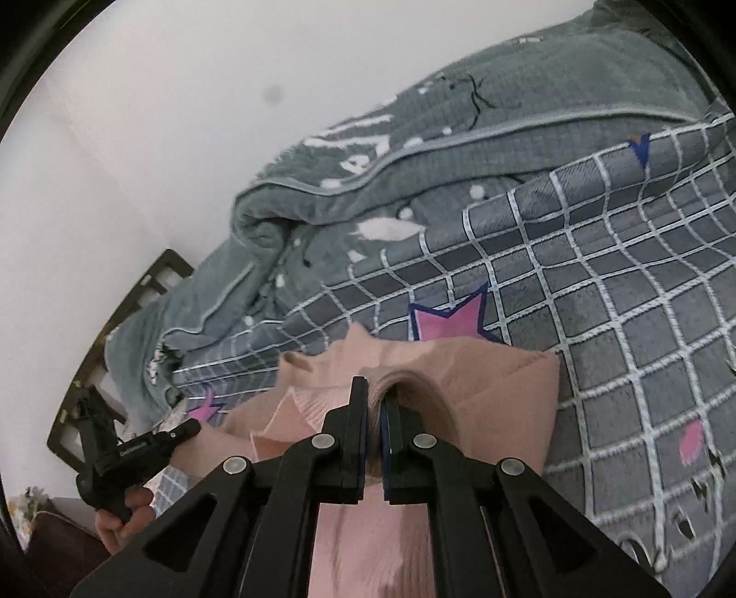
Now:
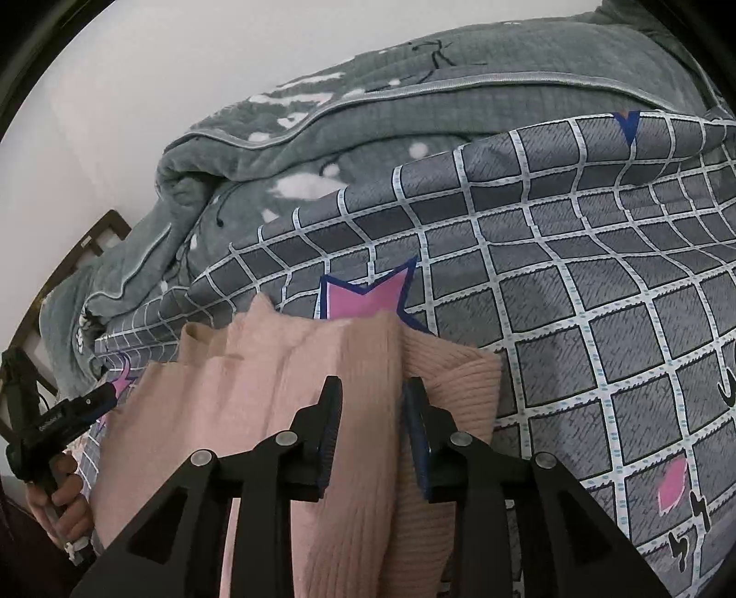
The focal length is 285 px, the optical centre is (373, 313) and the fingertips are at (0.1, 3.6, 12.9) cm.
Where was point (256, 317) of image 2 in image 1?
[354, 343]
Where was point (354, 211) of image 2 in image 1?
[435, 251]
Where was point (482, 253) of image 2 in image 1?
[538, 276]
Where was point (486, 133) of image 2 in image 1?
[530, 172]
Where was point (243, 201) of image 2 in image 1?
[326, 242]
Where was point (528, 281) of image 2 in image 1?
[574, 296]
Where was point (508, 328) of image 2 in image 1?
[562, 334]
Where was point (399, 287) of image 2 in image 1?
[476, 309]
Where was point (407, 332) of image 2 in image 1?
[485, 345]
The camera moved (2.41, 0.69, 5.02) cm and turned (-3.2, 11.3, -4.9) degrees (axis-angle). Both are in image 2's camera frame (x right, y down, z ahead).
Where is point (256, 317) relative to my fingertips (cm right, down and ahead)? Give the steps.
In image 1: (354, 343)
Lens distortion: too large to triangulate
Depth ≈ 22.0 cm
Right of the camera ≈ -9.6 cm
Down from the camera ≈ 0.3 cm
From the fingertips = (right, down, depth) - fingertips = (-9.6, 0.3, 22.0) - (0.1, 3.6, 12.9) = (-9.7, -3.3, 9.1) cm
Is that point where the fingertips would close? no
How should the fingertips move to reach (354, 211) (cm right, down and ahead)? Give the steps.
In image 1: (435, 251)
Lens distortion: too large to triangulate
Depth ≈ 19.4 cm
Right of the camera ≈ -1.3 cm
Down from the camera ≈ -7.3 cm
From the fingertips = (right, down, depth) - fingertips = (-1.3, -7.3, 19.4) - (0.1, 3.6, 12.9) = (-1.4, -10.9, 6.5) cm
Is that point where the fingertips would close? no
